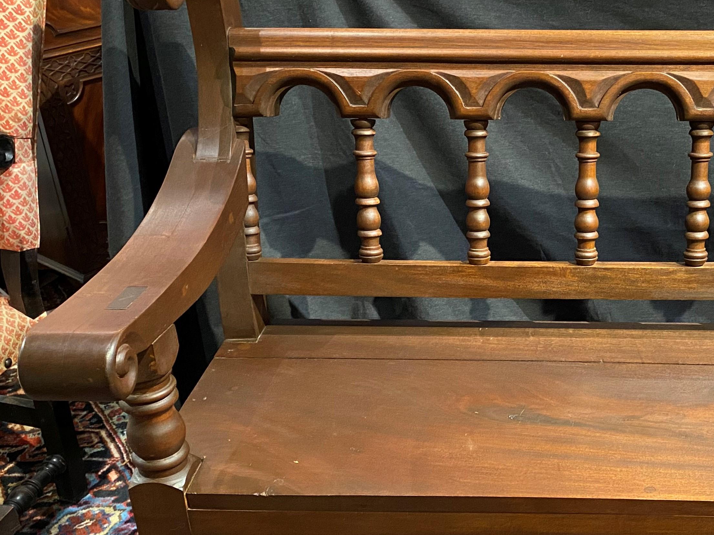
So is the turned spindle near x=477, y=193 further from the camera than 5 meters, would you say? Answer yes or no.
No.

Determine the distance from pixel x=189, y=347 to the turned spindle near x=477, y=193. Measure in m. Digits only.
0.8

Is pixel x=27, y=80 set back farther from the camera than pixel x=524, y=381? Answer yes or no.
Yes.

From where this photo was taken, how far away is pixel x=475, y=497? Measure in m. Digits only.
1.9

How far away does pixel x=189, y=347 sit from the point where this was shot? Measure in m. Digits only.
2.7

